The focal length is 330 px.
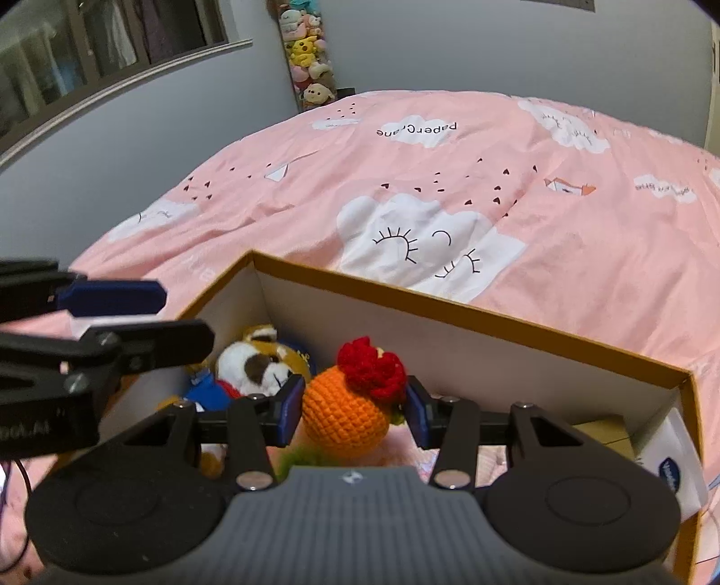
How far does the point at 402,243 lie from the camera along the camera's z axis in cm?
36.6

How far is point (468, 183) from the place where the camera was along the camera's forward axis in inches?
17.09

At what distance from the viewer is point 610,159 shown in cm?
49.8

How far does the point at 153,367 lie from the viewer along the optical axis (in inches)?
3.90

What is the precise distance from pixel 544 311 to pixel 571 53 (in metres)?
1.815

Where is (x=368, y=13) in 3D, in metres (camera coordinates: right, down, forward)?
(0.082, -1.701, 1.433)

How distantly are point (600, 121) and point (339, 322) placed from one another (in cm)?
99.4

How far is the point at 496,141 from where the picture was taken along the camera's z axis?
20.59 inches

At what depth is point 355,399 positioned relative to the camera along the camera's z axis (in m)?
0.123

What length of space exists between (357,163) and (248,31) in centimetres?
168.3

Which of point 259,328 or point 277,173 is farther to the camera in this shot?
point 277,173

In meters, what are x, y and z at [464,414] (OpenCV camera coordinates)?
(0.031, 0.032, 0.089)

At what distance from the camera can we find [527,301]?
28.4cm

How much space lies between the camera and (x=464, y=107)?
627 mm

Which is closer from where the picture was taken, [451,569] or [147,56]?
[451,569]

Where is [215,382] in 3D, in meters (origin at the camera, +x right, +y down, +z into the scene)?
(-0.084, 0.049, 0.189)

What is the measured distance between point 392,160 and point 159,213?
16.41 inches

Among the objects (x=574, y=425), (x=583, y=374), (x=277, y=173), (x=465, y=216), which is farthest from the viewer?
(x=277, y=173)

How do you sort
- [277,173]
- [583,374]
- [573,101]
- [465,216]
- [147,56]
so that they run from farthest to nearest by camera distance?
[573,101]
[147,56]
[277,173]
[465,216]
[583,374]

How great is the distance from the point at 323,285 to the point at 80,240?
4.435 ft

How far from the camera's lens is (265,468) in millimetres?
61

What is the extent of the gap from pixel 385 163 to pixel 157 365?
52.8 cm
